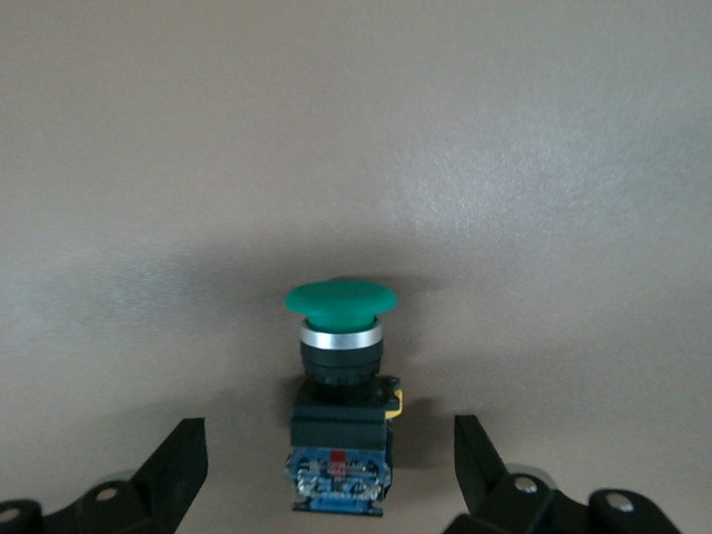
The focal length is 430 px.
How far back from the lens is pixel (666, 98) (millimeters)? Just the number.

152

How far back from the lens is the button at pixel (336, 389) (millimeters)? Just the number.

146

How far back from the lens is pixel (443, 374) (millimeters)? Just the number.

167

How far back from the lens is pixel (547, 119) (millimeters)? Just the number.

156

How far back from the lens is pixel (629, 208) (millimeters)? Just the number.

156

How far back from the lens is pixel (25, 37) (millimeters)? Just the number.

171

